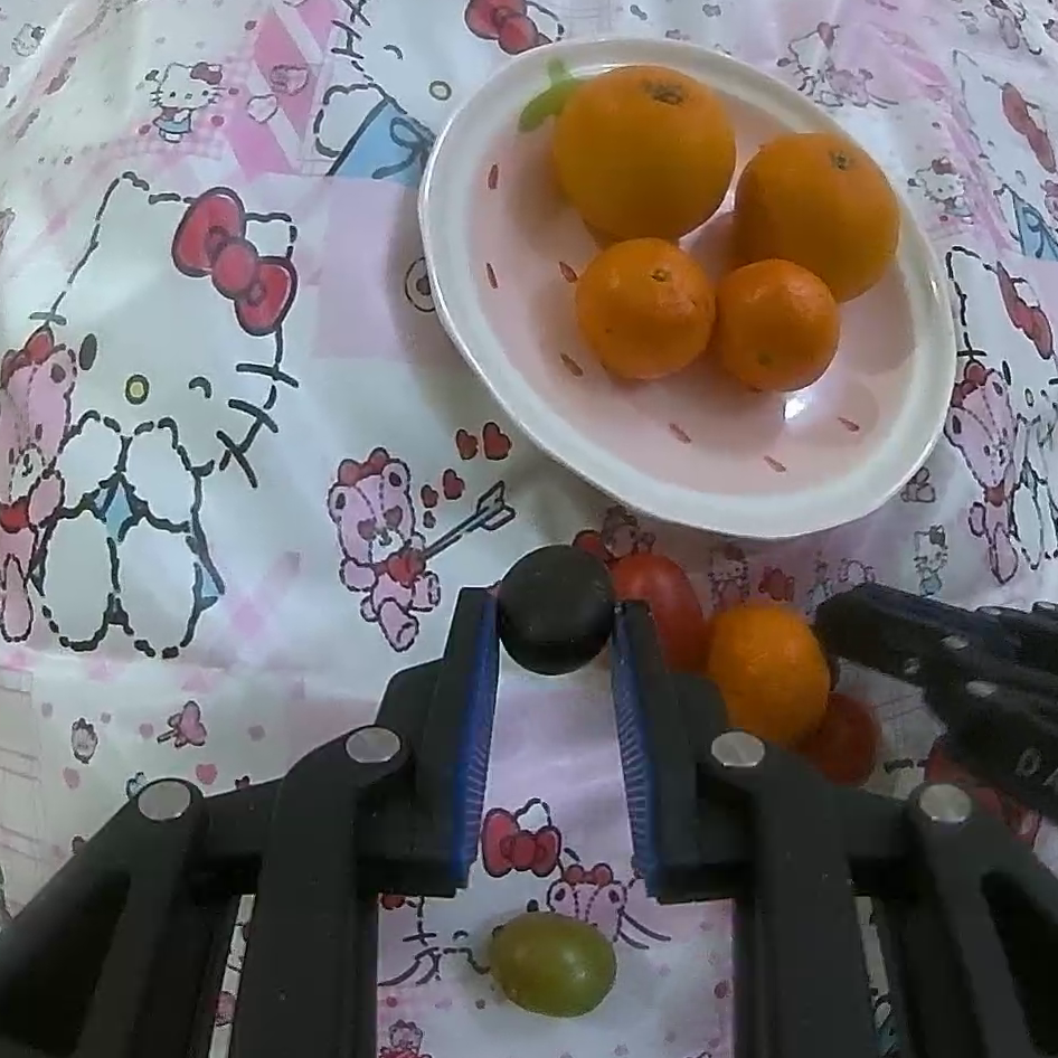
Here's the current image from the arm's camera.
Input: Any idea how wide the dark round fruit is (cm)? Leave out the unit.
Output: 2.0
Input: How far is the loose mandarin from where the picture was taken (cm)? Leave out the unit.
Output: 16.8
Input: Say the depth of the dark round fruit. Measure in cm. Leave out the unit.
Output: 11.4
Input: Which lies at a shorter distance from the camera: the green grape or the white plate?
Output: green grape
